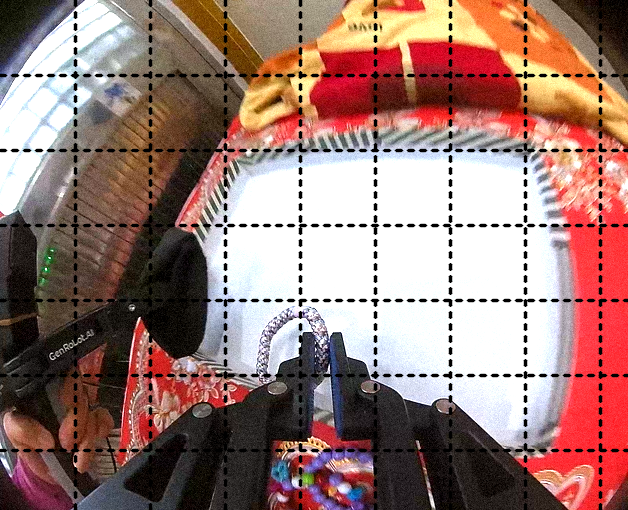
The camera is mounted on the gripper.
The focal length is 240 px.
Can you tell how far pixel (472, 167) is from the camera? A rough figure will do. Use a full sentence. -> Relative to the camera, pixel (472, 167) sits at a depth of 0.17 metres.
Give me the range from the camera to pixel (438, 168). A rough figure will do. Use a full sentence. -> The depth of pixel (438, 168) is 0.18 metres.
